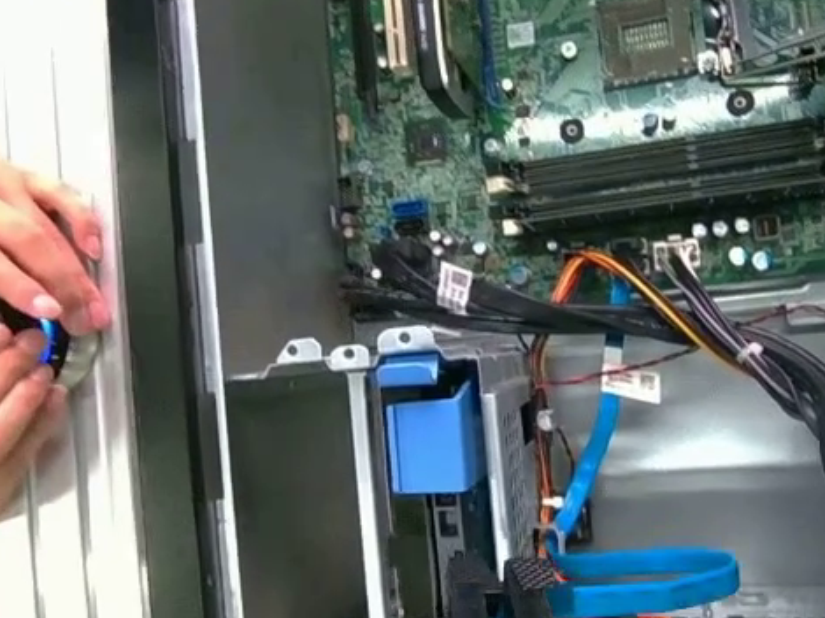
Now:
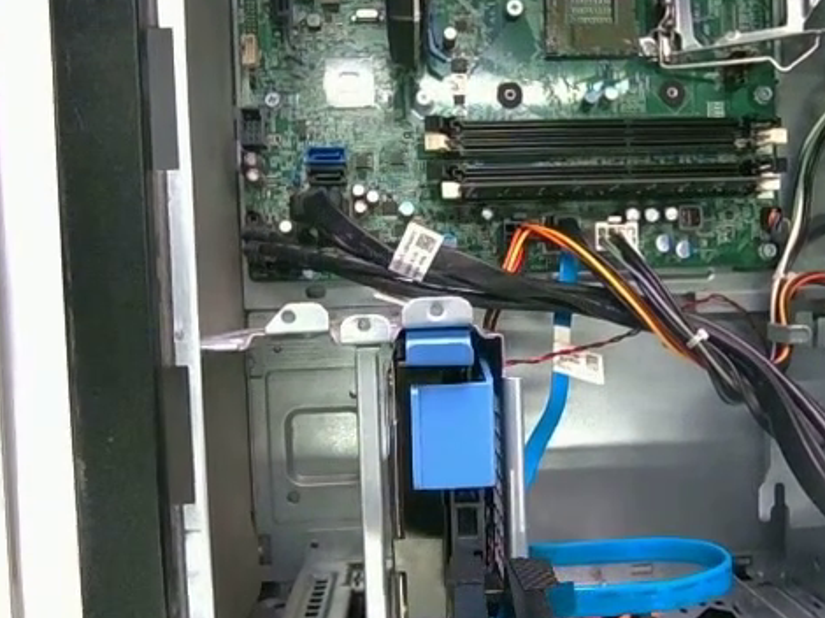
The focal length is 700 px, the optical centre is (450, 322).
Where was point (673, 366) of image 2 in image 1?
hidden
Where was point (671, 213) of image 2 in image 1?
[741, 224]
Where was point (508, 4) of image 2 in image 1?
[562, 47]
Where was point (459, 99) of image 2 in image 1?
[524, 141]
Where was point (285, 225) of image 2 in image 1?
[375, 272]
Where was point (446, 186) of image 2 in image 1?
[507, 224]
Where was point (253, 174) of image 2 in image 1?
[348, 232]
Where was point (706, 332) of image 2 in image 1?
[760, 345]
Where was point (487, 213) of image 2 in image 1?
[551, 244]
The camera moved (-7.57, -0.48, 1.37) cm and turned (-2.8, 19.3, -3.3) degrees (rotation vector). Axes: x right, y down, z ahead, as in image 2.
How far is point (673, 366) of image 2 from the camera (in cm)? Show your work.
Same point in image 1: hidden, so can't triangulate
Depth by eye: about 34.2 cm
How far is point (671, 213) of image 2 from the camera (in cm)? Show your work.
Same point in image 1: (741, 224)
Lens distortion: small
With the camera's turn undone = (741, 224) rotated by (2.8, -19.3, 3.3) degrees = (497, 207)
Shift in x = 497 - 671 = -174 px
Pixels from centre = 497 - 450 = 47 px
Depth = (focal length * move right - pixels from centre * move ahead) / shift = (700 * (-7.57) - 47 * 1.37) / (-174) = (-5299 - 64.39) / (-174) = -5363.39 / (-174) = 30.8 cm
